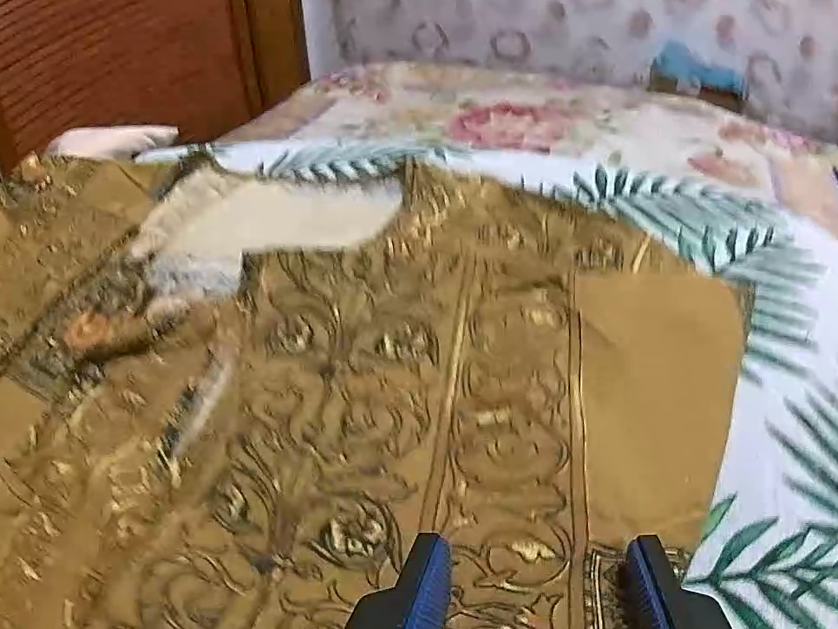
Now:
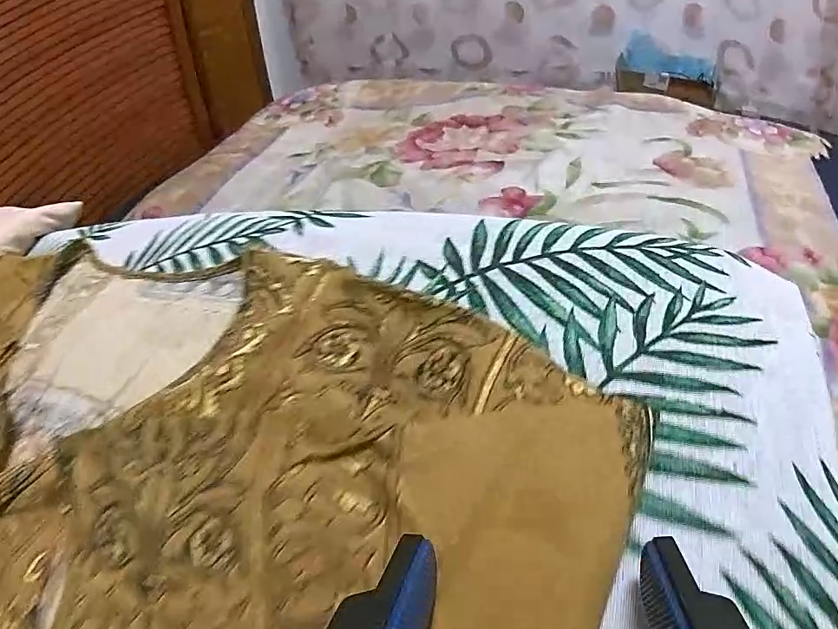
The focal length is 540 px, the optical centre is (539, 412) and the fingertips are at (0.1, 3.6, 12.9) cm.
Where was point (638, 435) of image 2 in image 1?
[746, 305]
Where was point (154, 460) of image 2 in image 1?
[351, 277]
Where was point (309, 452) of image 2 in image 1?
[502, 284]
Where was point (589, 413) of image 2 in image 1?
[711, 284]
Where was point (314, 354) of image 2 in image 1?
[485, 235]
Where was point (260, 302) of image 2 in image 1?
[423, 198]
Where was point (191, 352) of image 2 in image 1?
[358, 232]
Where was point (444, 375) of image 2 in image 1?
[600, 255]
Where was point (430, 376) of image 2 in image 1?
[588, 256]
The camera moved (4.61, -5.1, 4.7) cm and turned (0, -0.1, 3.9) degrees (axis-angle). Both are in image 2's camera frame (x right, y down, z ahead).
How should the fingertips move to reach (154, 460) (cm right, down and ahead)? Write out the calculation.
In image 1: (351, 277)
Lens distortion: too large to triangulate
Depth ≈ 13.6 cm
Right of the camera ≈ -12.0 cm
Down from the camera ≈ 1.5 cm
Offset = (right, down, depth) - fingertips = (-12.0, 1.5, 13.6) - (0.1, 3.6, 12.9) = (-12.1, -2.1, 0.7) cm
Would closing now pinch that exact spot? no
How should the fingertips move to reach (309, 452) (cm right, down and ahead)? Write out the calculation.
In image 1: (502, 284)
Lens distortion: too large to triangulate
Depth ≈ 13.7 cm
Right of the camera ≈ -6.3 cm
Down from the camera ≈ 1.1 cm
Offset = (right, down, depth) - fingertips = (-6.3, 1.1, 13.7) - (0.1, 3.6, 12.9) = (-6.4, -2.5, 0.8) cm
Would closing now pinch that exact spot? no
